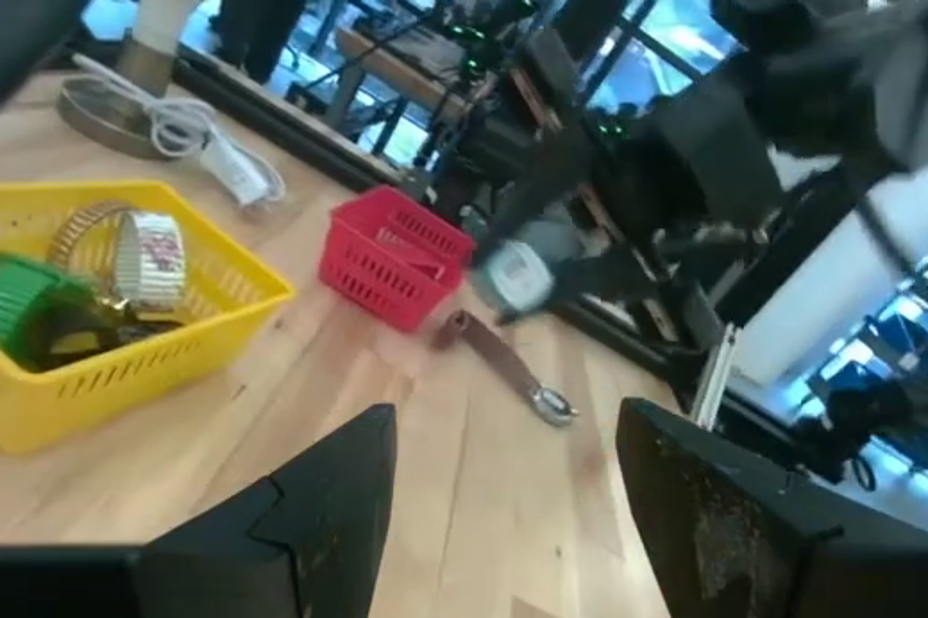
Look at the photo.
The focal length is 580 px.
[request] To push the silvery roll at (136, 250) toward the gripper, which side of it should your hand go on, left or right, as seen from the camera?
[reply] left
[request] Suppose a leash fixed at the camera lets a toy go as far as the brown strip at (501, 350) at most. Could the toy get to the silvery roll at (136, 250)?
[reply] yes
[request] Which way, left or right in the image, would the silvery roll at (136, 250) be shoved if the brown strip at (501, 350) were pushed straight into it?
[reply] left
[request] Suppose you skip the silvery roll at (136, 250) except when it is farther from the camera than the brown strip at (501, 350). Do you skip the silvery roll at (136, 250)?
[reply] yes
